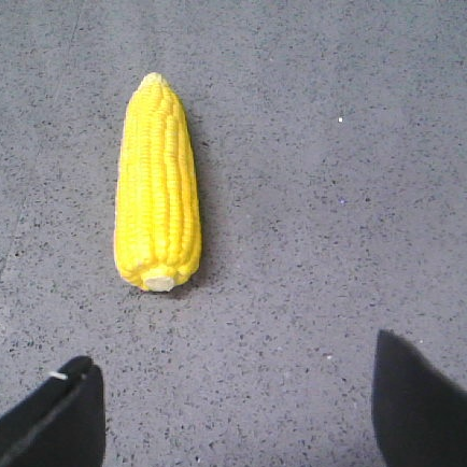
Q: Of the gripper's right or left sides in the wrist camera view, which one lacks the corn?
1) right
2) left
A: 1)
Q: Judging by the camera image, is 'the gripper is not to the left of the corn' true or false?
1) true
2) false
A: 1)
